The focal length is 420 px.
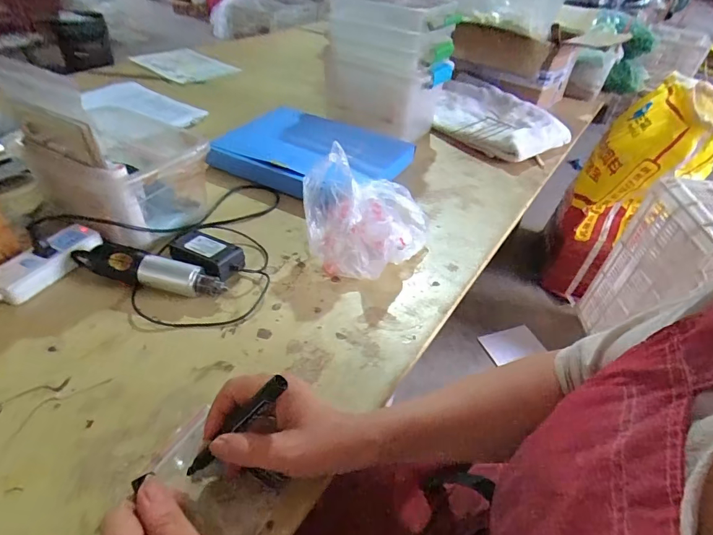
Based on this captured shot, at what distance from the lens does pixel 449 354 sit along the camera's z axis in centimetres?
130.5

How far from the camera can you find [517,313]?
162.6 centimetres

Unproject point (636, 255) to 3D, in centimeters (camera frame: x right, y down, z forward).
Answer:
(83.7, -3.6, 125.5)

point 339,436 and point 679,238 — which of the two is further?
point 679,238

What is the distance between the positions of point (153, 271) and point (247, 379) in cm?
25.4

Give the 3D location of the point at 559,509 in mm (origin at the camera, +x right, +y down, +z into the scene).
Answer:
(119, 142, 247)

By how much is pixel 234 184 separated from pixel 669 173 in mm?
1243

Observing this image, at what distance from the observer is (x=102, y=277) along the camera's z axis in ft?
1.75

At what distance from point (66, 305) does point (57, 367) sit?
0.302 feet

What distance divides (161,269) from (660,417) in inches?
19.94

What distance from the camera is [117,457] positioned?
0.37 metres

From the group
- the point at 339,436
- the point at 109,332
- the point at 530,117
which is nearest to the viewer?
the point at 339,436

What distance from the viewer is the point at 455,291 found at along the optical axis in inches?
22.47

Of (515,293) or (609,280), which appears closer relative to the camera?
(609,280)

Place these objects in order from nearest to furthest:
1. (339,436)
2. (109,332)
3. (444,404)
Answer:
1. (339,436)
2. (444,404)
3. (109,332)

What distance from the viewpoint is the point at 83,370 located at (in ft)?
1.44

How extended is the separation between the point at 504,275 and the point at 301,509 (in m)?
1.44

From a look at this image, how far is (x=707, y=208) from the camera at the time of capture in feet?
3.52

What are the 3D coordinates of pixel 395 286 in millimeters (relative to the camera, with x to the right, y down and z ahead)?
(54, 26, 579)

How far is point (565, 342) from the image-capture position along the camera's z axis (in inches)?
62.56

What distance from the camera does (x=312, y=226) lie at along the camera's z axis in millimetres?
565

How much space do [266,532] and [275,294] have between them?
273mm

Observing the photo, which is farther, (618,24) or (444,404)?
(618,24)
